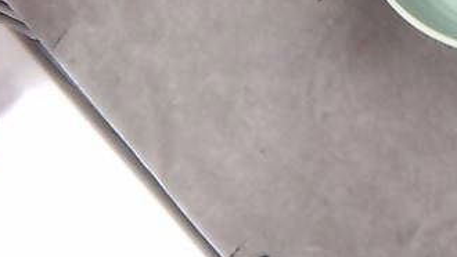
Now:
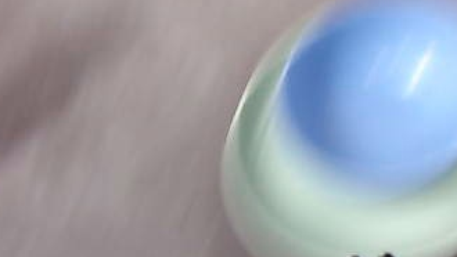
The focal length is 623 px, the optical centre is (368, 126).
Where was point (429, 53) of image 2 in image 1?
out of view
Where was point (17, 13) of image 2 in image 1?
out of view
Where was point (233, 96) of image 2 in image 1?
out of view
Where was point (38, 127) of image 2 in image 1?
out of view
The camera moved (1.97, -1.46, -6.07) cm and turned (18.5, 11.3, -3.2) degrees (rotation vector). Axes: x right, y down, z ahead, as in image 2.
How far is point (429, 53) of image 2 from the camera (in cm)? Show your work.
Match in image 1: out of view, so can't triangulate
Depth ~ 43.2 cm
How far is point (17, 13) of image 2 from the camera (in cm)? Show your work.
Match in image 1: out of view, so can't triangulate
Depth ~ 57.5 cm
